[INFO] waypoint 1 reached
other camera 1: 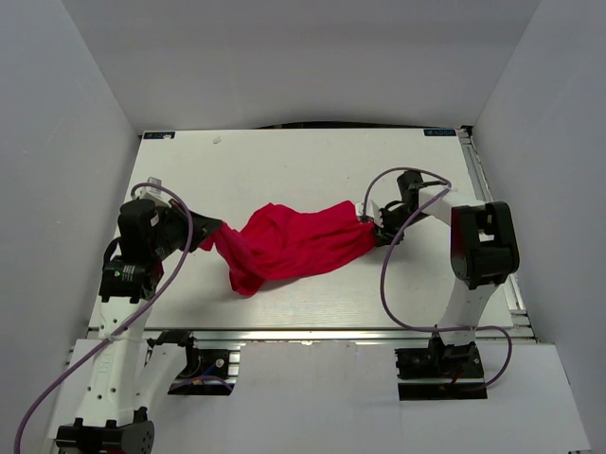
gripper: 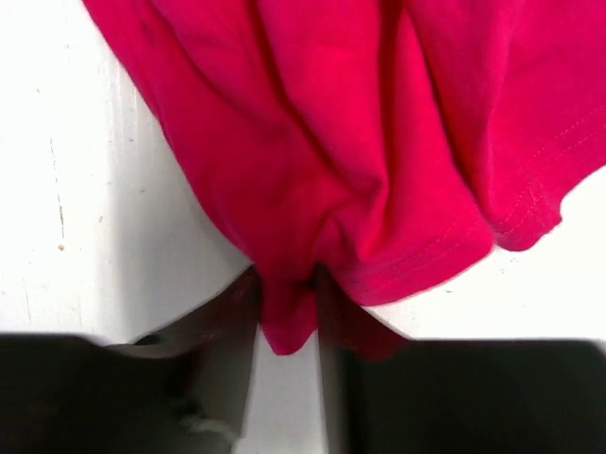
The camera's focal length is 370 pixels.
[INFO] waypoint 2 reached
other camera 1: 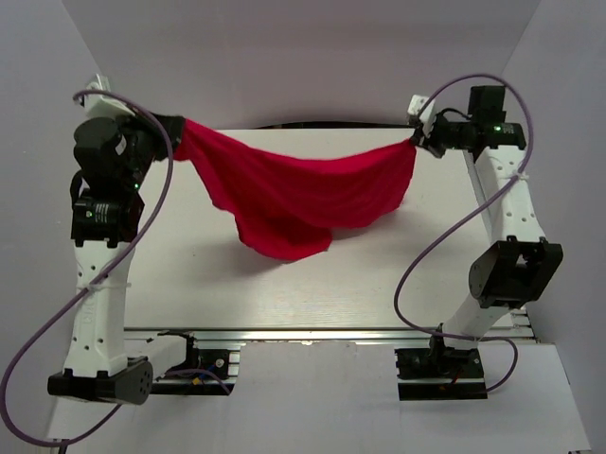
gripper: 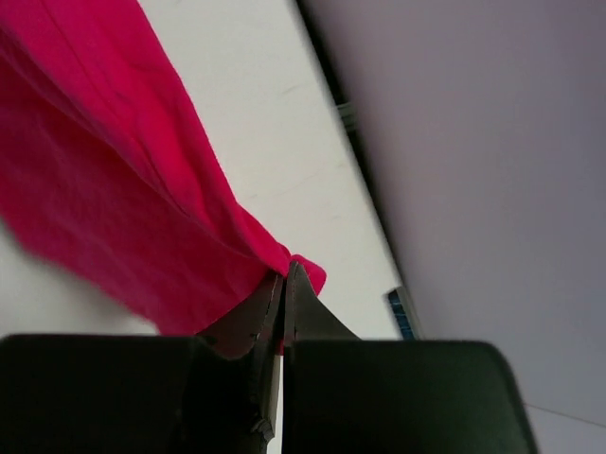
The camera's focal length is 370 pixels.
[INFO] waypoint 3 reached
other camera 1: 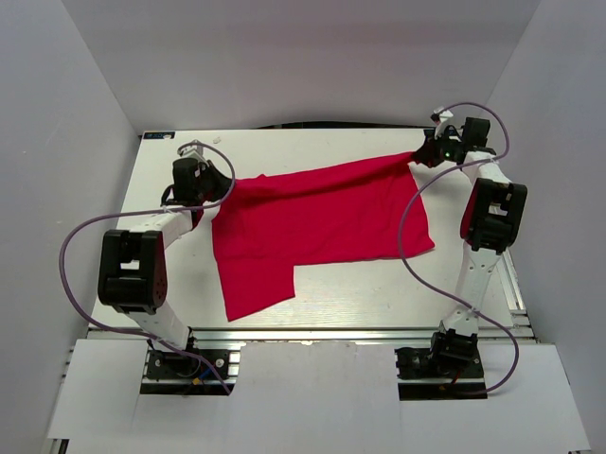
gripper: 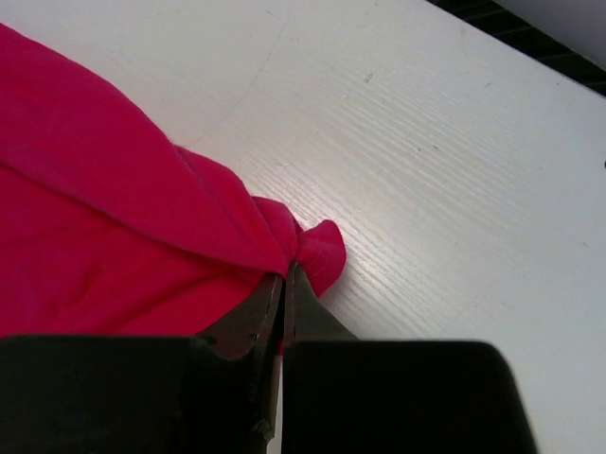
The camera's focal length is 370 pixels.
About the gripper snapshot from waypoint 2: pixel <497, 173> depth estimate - 432 mm.
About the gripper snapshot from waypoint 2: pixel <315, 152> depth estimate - 546 mm.
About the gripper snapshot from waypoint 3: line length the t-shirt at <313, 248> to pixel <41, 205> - 198 mm.
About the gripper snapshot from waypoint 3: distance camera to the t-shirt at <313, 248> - 174 mm.
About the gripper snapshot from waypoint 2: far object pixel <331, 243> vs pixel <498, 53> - Pixel <331, 243>.
